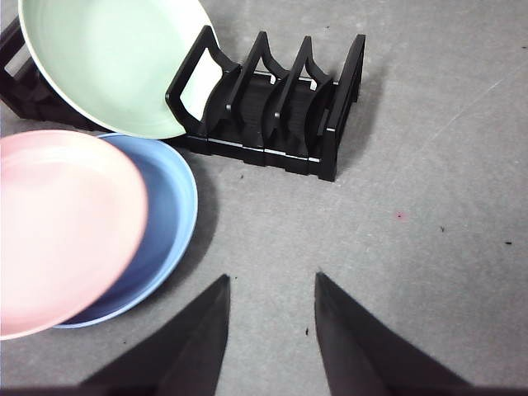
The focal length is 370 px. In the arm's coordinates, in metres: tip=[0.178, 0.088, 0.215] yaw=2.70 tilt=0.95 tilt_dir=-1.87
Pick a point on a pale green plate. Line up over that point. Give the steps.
Pale green plate: pixel (110, 55)
Spot straight below the gripper: (318, 371)
Gap right in the image ≈ -0.180 m
Gap up in the image ≈ 0.279 m
Image right, in the arm's axes = (cos(yaw), sin(yaw)) = (cos(2.70), sin(2.70)) = (-0.904, 0.427)
Image up, in the arm's axes = (-sin(yaw), cos(yaw)) = (-0.427, -0.904)
Move = gap right × image right + gap up × image up = -0.180 × (-0.904, 0.427) + 0.279 × (-0.427, -0.904) = (0.044, -0.329) m
Target = tip + move = (0.178, 0.088) + (0.044, -0.329) = (0.222, -0.241) m
Length of the move = √(0.044² + (-0.329)²) = 0.332 m
Lined up already (within 0.02 m)? 0.332 ≥ 0.02, so no
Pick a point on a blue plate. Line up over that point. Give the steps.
Blue plate: pixel (167, 175)
Spot straight below the gripper: (318, 371)
Gap right in the image ≈ -0.137 m
Gap up in the image ≈ 0.180 m
Image right, in the arm's axes = (cos(yaw), sin(yaw)) = (cos(2.70), sin(2.70)) = (-0.904, 0.427)
Image up, in the arm's axes = (-sin(yaw), cos(yaw)) = (-0.427, -0.904)
Move = gap right × image right + gap up × image up = -0.137 × (-0.904, 0.427) + 0.180 × (-0.427, -0.904) = (0.047, -0.221) m
Target = tip + move = (0.178, 0.088) + (0.047, -0.221) = (0.225, -0.133) m
Length of the move = √(0.047² + (-0.221)²) = 0.226 m
Lined up already (within 0.02 m)? 0.226 ≥ 0.02, so no
